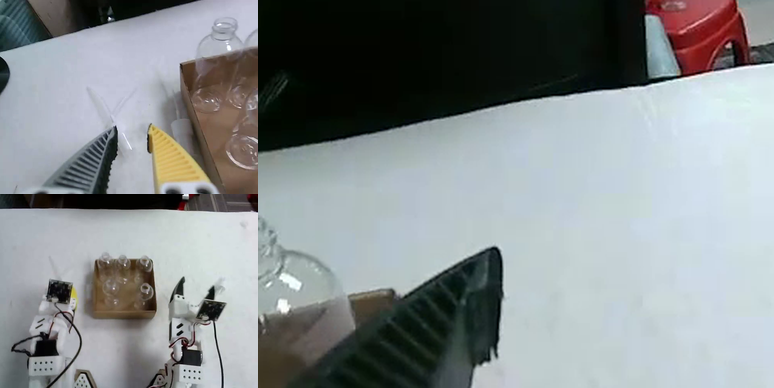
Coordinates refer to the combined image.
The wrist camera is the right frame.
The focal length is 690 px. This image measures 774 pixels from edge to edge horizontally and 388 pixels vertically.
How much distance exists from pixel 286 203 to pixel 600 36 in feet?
0.959

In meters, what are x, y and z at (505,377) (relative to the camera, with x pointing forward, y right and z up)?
(0.293, -0.004, -0.076)

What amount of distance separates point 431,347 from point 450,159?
0.355 meters

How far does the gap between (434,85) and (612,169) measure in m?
0.243

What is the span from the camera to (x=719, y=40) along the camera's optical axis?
4.328 ft

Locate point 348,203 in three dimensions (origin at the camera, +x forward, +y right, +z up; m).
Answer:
(0.434, -0.103, -0.006)

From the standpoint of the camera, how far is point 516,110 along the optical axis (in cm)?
50.1

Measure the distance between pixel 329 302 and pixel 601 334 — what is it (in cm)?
13.5

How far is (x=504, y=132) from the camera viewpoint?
475 mm

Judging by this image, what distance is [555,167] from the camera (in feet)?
1.390

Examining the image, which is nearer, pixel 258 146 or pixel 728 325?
pixel 728 325

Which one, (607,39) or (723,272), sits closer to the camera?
(723,272)

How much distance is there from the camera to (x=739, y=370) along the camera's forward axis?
0.275 metres

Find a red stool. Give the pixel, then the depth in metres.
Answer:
(699, 30), 1.289 metres

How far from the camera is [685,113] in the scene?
0.451m

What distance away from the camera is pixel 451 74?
59.6 cm

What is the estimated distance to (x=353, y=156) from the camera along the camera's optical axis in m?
0.485

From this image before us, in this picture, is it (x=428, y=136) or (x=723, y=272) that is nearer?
(x=723, y=272)
